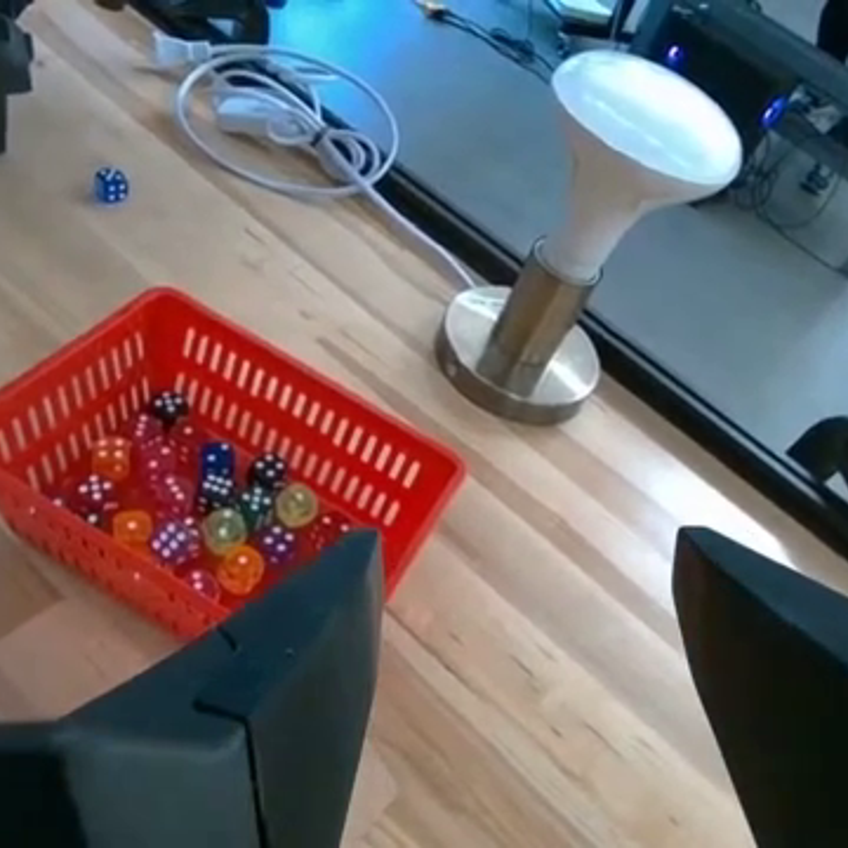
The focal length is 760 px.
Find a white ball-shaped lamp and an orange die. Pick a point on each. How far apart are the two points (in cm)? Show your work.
White ball-shaped lamp: at (653, 140), depth ≈ 33.3 cm
Orange die: at (114, 448), depth ≈ 30.9 cm
Difference in the image plane ≈ 26.2 cm
Depth difference = 33.3 - 30.9 = 2.4 cm
Distance = √(difference in the image plane² + depth difference²) = √(26.2² + 2.4²) = 26.3 cm
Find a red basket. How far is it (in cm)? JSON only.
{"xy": [382, 472], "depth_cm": 32.7}
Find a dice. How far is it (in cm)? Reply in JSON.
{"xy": [109, 184], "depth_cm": 42.5}
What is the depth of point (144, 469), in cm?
31.3
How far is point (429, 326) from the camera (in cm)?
45.7
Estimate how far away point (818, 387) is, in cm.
217.6
